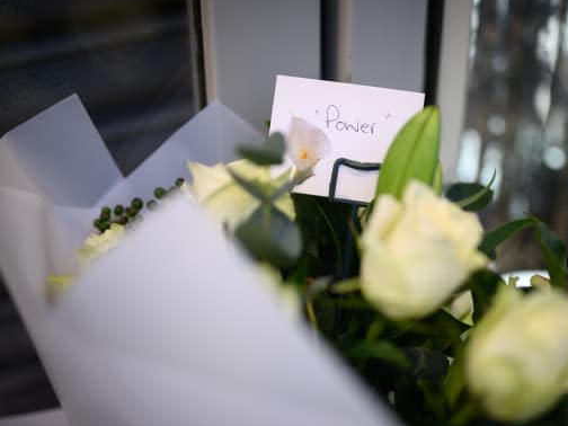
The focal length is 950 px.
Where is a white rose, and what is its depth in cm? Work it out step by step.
Pixel: (417, 253)
Endpoints: (381, 311), (449, 201)
Size in pixels = √((449 − 381)² + (311 − 201)²) = 129 px
Physical size ≈ 6.4 cm
Depth = focal length × physical size / size in pixels = 950 × 6.4 / 129 = 47.1 cm
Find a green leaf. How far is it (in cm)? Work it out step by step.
Pixel: (411, 153)
Endpoints: (389, 193), (437, 109)
Size in pixels = √((437 − 389)² + (193 − 109)²) = 97 px
Physical size ≈ 5.6 cm
Depth = focal length × physical size / size in pixels = 950 × 5.6 / 97 = 54.8 cm
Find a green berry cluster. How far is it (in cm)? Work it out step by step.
Pixel: (131, 209)
Endpoints: (94, 225), (184, 182)
Size in pixels = √((184 − 94)² + (225 − 182)²) = 100 px
Physical size ≈ 6.7 cm
Depth = focal length × physical size / size in pixels = 950 × 6.7 / 100 = 63.6 cm
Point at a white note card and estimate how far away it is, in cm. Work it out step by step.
Pixel: (344, 127)
Endpoints: (274, 95), (388, 147)
Size in pixels = √((388 − 274)² + (147 − 95)²) = 125 px
Physical size ≈ 8.1 cm
Depth = focal length × physical size / size in pixels = 950 × 8.1 / 125 = 61.6 cm
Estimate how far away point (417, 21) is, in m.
0.787
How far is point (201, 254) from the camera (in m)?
0.437
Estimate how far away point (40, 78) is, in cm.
68.9
